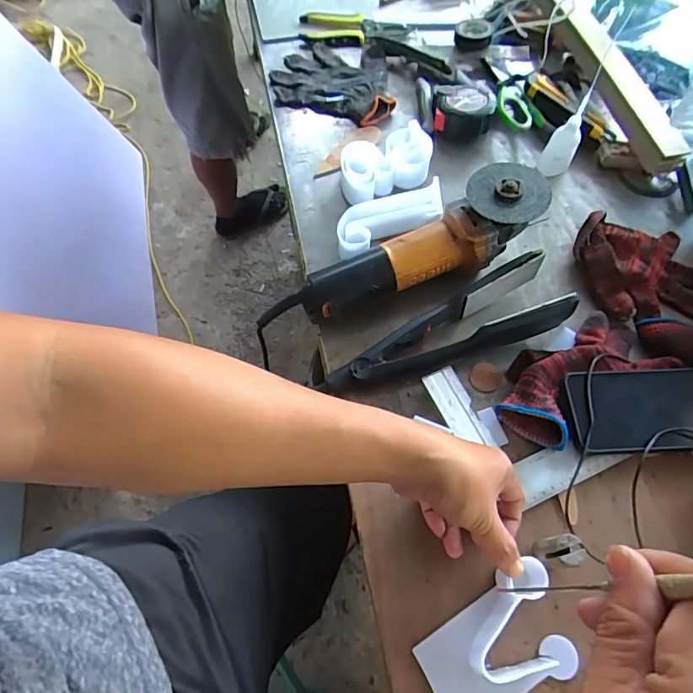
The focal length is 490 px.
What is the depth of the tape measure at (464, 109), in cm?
69.5
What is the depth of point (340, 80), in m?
0.73
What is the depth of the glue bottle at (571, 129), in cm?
62.0
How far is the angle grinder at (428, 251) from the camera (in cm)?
54.5
